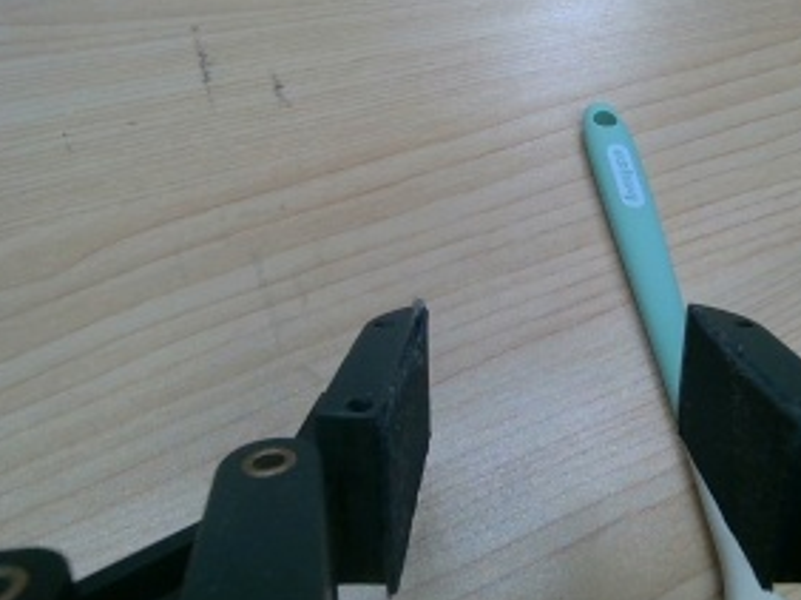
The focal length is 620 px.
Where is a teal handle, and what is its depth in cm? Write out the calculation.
Location: (626, 197)
Opposite edges: (622, 262), (665, 248)
Span in pixels = √((665 - 622)² + (262 - 248)²) = 45 px
Actual span ≈ 1.3 cm
Depth = focal length × actual span / span in pixels = 620 × 1.3 / 45 = 17.9 cm
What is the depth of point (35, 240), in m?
0.166
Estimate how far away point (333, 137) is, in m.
0.191
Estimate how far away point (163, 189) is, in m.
0.177
